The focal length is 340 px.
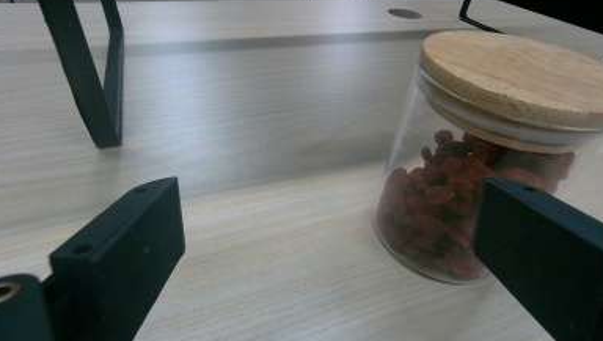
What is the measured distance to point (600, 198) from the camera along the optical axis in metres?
0.251

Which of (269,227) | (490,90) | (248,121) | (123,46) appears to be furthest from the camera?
(123,46)

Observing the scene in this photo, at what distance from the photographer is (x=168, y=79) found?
337mm

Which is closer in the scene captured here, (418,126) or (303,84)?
(418,126)

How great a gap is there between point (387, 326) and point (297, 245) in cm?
6.3

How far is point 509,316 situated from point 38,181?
0.289 metres

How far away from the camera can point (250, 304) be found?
6.63 inches

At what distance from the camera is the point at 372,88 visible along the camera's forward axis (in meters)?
0.358

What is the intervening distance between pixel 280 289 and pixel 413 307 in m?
0.069

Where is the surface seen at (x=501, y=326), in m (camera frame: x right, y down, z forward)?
(0.100, 0.078, 0.170)

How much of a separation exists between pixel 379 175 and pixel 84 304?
0.213 metres

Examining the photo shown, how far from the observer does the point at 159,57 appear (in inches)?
14.65

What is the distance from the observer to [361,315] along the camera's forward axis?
169 millimetres

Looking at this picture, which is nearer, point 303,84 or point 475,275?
point 475,275

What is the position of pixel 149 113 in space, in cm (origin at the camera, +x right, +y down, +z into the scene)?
(-12.9, -4.8, 28.8)

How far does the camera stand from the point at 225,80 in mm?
342

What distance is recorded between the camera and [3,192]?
0.210 meters

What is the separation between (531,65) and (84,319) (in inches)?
7.30

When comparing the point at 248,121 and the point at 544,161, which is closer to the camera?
the point at 544,161

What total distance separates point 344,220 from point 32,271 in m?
0.170

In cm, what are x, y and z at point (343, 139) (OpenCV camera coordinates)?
(3.4, -2.6, 28.1)

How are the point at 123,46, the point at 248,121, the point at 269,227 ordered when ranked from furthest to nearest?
1. the point at 123,46
2. the point at 248,121
3. the point at 269,227

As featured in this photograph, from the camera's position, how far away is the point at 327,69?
38.3 centimetres
